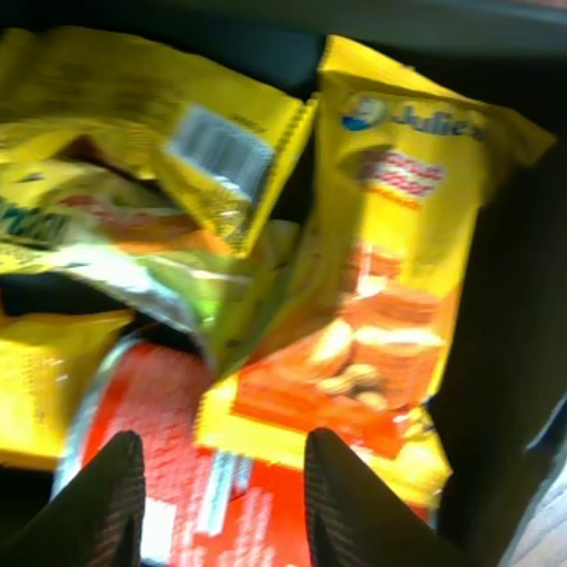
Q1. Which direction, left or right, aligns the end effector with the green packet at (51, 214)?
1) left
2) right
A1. 1

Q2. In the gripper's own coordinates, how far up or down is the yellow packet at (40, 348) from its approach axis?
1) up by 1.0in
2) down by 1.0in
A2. 2

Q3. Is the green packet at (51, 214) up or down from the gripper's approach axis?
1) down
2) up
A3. 2

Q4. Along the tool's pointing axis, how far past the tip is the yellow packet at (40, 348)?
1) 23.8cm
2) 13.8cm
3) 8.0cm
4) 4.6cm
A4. 3

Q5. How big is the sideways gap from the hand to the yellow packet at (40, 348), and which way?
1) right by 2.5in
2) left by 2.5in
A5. 2

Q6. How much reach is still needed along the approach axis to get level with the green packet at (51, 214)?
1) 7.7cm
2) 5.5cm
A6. 1

